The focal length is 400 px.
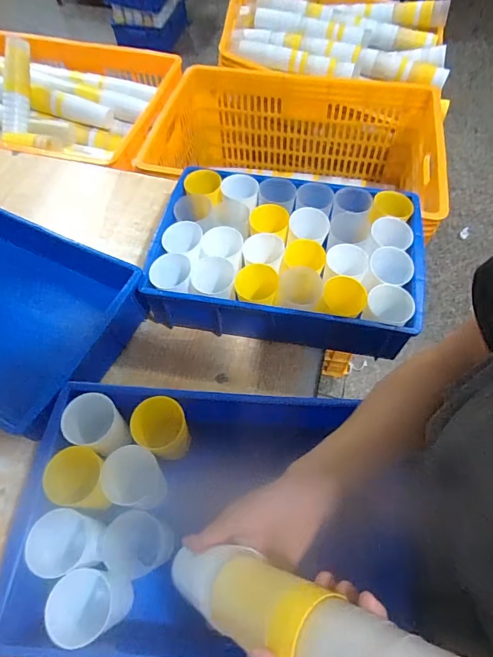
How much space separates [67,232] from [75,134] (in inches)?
16.70

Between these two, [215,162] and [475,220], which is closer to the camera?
[215,162]

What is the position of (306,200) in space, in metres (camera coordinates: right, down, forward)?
(0.096, -0.207, 0.647)

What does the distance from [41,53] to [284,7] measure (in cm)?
68.6

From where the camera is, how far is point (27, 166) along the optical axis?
83.8 centimetres

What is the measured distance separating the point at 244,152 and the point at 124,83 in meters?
0.38

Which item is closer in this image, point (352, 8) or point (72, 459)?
point (72, 459)

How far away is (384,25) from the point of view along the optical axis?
3.668 feet

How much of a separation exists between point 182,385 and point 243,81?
86.9cm

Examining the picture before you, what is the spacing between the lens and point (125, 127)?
1088 mm

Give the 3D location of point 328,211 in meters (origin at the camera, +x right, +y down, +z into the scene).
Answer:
(0.131, -0.186, 0.639)

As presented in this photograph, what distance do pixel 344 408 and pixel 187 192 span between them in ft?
1.40

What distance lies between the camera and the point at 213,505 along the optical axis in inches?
20.06

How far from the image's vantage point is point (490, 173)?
5.914 ft

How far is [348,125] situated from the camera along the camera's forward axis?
3.555ft

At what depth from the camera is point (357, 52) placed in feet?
3.54

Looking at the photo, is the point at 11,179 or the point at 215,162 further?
the point at 215,162

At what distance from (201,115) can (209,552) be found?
3.676ft

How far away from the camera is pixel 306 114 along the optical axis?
3.560 ft

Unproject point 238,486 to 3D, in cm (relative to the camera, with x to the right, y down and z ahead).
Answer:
(-1.1, 20.5, 52.0)

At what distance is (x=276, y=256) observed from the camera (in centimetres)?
62.2

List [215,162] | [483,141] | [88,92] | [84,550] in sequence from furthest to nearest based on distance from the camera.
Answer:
[483,141]
[215,162]
[88,92]
[84,550]

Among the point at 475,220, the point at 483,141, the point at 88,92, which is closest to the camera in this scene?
the point at 88,92
